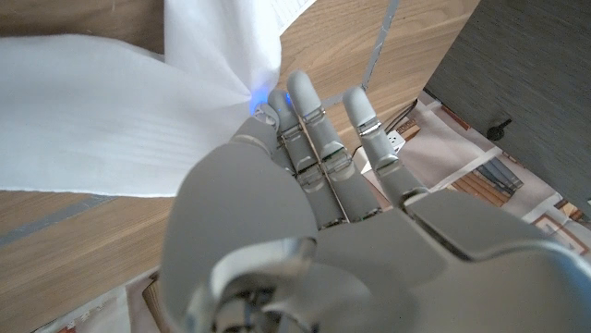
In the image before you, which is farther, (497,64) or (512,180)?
(497,64)

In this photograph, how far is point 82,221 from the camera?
10.34 inches

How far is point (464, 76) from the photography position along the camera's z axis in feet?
4.413

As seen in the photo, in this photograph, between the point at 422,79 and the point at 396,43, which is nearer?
the point at 396,43

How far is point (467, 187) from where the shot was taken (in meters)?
0.537

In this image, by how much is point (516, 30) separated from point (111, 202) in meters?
1.797

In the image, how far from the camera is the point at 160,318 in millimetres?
410

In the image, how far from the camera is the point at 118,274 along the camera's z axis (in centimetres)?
40.0

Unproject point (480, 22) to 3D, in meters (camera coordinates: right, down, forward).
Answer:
(1.096, -0.792, 1.189)

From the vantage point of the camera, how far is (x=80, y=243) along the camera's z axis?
28.9 centimetres

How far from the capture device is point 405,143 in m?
0.613

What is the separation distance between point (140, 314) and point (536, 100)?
1.901 m

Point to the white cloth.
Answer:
(110, 120)

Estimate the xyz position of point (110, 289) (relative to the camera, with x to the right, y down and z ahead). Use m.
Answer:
(-0.374, 0.222, 0.425)

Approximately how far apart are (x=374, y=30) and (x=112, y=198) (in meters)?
0.396

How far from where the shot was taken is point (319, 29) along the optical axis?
0.770ft

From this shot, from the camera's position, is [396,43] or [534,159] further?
[534,159]

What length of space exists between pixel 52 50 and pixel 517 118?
1.860 m
